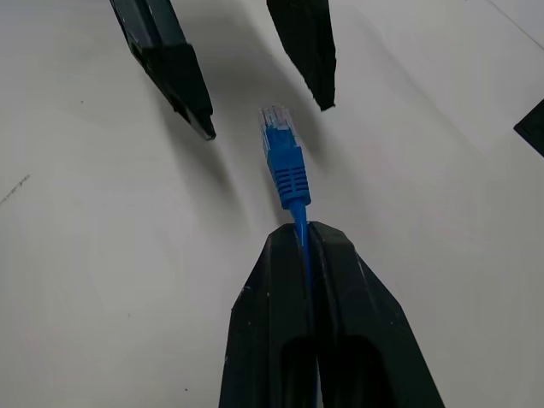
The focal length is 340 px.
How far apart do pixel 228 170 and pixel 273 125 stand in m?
0.045

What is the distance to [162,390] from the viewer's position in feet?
0.363

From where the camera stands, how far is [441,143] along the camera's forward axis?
7.46 inches

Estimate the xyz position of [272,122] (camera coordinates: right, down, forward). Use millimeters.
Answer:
(0, -29, 122)

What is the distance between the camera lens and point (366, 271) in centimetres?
7.2

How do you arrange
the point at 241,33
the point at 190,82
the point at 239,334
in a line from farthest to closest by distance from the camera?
the point at 241,33 → the point at 190,82 → the point at 239,334

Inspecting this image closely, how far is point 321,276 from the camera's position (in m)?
0.073

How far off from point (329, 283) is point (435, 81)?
0.198 meters

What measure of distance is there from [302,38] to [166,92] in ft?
0.191

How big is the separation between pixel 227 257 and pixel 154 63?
7.6 cm

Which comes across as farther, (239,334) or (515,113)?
(515,113)

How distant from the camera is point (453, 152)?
7.38 inches

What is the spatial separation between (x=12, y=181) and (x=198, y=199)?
3.13 inches

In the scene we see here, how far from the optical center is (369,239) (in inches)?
5.93

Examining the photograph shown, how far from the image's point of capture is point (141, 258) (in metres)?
0.132

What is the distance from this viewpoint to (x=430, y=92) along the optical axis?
0.209 meters

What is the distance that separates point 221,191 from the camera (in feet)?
0.500

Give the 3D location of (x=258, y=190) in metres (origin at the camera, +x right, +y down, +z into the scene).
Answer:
(-0.006, -0.006, 0.155)

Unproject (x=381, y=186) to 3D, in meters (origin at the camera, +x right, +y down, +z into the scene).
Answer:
(0.054, -0.009, 0.167)

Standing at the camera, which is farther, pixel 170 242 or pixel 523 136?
pixel 523 136

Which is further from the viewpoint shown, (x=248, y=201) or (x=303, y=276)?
(x=248, y=201)

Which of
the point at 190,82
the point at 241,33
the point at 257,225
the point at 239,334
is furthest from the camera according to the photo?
the point at 241,33

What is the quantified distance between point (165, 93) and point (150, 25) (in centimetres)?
2.3
